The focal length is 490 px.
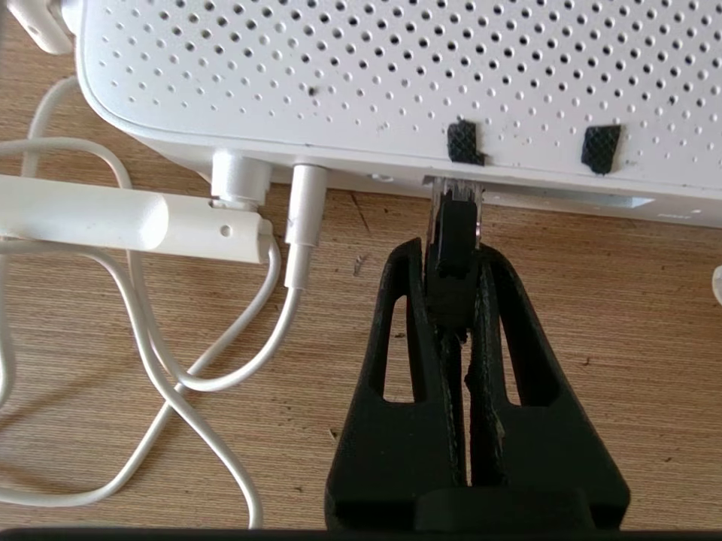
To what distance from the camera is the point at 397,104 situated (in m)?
0.123

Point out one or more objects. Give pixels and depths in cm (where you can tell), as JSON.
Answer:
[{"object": "ethernet cable", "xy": [453, 248]}, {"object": "thin white cord", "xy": [302, 248]}, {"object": "wooden table", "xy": [712, 406], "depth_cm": 15.7}, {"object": "router", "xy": [449, 68], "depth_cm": 12.2}]

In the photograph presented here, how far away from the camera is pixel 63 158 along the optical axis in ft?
0.560

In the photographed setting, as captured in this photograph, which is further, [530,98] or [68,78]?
[68,78]

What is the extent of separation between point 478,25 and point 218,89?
67 millimetres

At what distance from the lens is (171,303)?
6.60 inches

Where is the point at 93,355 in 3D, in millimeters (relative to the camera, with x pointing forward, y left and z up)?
(168, 86, -28)

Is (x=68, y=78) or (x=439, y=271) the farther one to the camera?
(x=68, y=78)

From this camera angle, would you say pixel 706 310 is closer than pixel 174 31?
No

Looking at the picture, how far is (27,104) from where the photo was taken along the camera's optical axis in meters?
0.172

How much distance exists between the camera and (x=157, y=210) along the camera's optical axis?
0.137 metres

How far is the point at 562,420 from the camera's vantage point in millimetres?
79

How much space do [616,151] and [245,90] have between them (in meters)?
0.095

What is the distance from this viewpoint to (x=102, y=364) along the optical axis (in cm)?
16.7

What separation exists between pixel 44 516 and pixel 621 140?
20.7 cm

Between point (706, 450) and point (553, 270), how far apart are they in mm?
81

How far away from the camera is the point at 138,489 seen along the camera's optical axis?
16.5 cm

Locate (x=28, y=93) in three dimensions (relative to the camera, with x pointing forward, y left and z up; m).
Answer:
(0.172, 0.108, 0.058)
